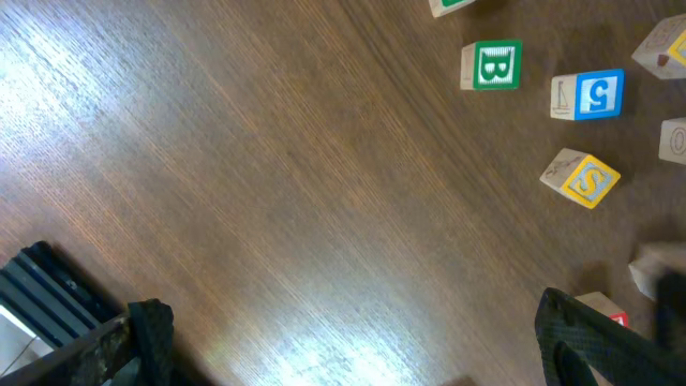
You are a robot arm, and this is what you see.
Q1. If I'm looking through this camera, how far away is the spot at 487,127? I need it in centimetres. Leave out the unit.
A1. 26.8

Q2. how far between the spot at 282,146 and the spot at 480,322
I need it in centimetres. Leave out the unit.
A2. 23.5

Q3. As seen in the photo, which lies farther from the camera: the spot at 480,322 or the spot at 312,69?
A3. spot at 480,322

Q4. Say the depth of the spot at 667,236. I need it in centimetres. Leave out the unit.
A4. 28.4

Q5. How long would a straight line from the spot at 487,127 to the spot at 667,236 be? I need it in centimetres. Leave out the unit.
A5. 18.0

